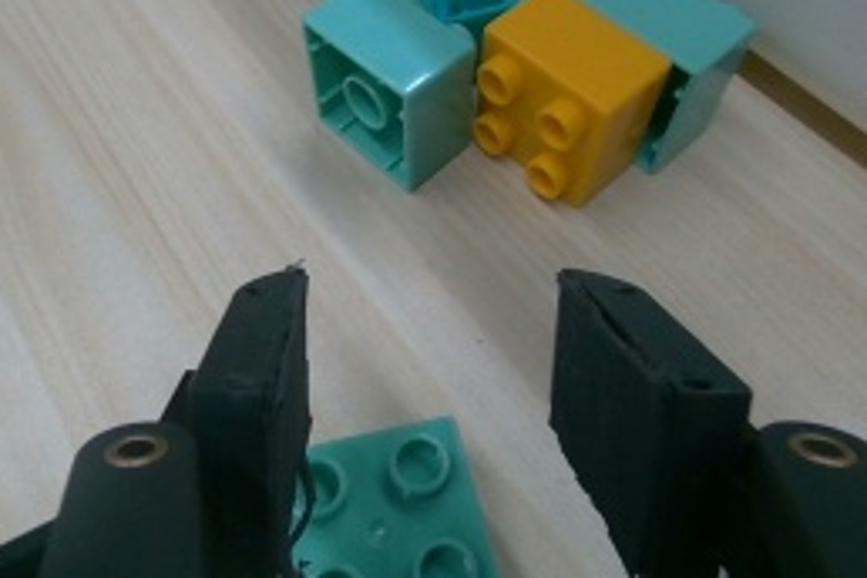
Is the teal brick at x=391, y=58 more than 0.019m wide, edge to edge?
yes
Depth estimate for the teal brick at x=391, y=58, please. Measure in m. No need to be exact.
0.14
